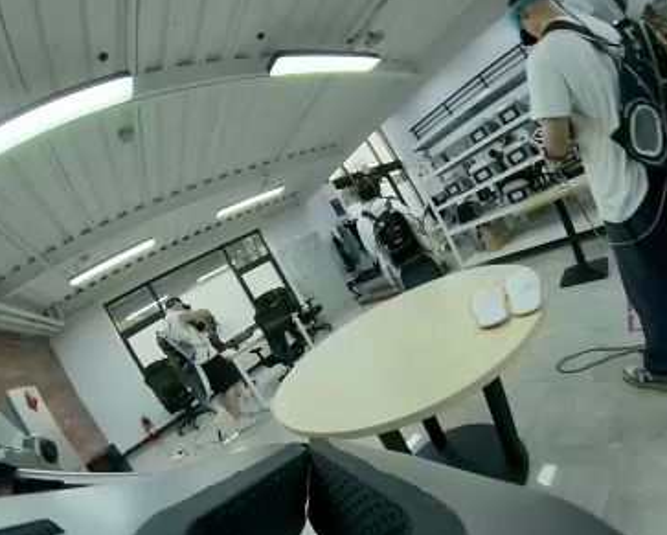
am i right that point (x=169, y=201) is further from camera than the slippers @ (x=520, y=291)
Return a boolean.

True

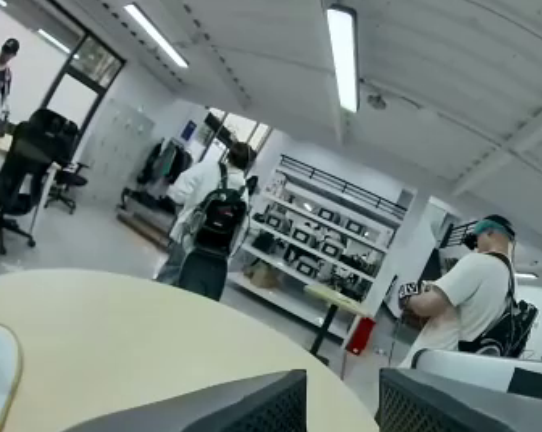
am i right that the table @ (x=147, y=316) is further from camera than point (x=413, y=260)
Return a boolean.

False

